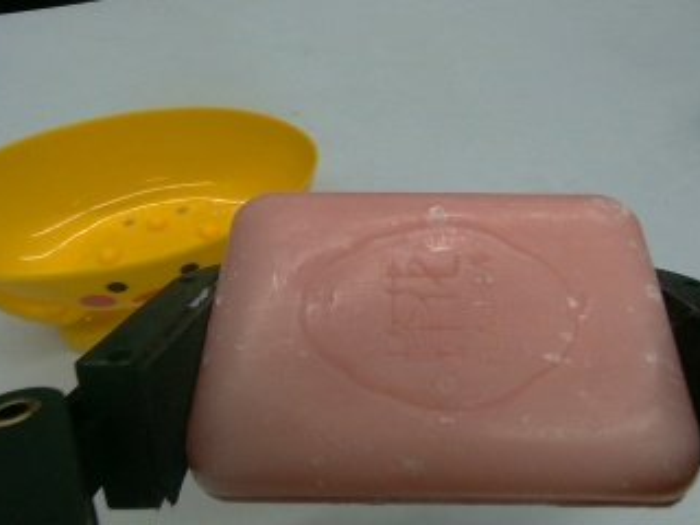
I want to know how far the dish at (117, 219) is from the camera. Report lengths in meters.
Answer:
0.192
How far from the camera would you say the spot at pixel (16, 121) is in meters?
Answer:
0.268
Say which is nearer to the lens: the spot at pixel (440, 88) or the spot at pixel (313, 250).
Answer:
spot at pixel (313, 250)
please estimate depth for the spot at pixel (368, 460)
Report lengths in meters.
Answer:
0.066
